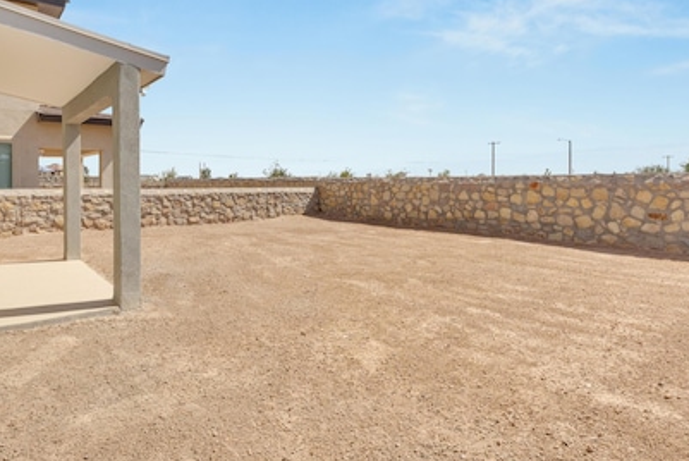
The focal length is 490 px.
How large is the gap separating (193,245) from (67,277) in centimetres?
364

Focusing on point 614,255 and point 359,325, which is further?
point 614,255

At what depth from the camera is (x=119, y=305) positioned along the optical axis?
6.12 meters

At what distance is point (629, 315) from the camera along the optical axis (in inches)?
224

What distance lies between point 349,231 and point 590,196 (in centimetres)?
613

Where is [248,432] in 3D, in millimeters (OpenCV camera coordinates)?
(-630, 1299, 3308)

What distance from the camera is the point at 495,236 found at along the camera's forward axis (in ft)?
40.9

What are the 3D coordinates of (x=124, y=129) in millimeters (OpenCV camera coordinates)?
(-2648, -1220, 5762)

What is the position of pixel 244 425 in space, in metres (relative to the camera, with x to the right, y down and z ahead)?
(-0.67, 1.29, 3.39)

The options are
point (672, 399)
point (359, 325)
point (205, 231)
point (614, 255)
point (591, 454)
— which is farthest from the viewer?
point (205, 231)

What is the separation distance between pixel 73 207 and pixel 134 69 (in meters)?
4.80

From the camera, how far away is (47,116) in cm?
1505

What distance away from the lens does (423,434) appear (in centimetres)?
327

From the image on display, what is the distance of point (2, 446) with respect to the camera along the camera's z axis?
10.3ft

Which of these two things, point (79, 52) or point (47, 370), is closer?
point (47, 370)

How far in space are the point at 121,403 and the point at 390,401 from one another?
6.52ft

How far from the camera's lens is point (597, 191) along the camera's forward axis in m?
10.6

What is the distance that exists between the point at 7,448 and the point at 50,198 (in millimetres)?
11458

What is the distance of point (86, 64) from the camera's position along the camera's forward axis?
6.08m

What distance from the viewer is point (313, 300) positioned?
653 cm

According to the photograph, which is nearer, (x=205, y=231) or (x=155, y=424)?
(x=155, y=424)

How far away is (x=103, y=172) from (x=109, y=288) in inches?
467

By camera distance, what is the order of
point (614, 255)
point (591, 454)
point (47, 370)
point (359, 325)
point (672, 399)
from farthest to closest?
point (614, 255) > point (359, 325) > point (47, 370) > point (672, 399) > point (591, 454)
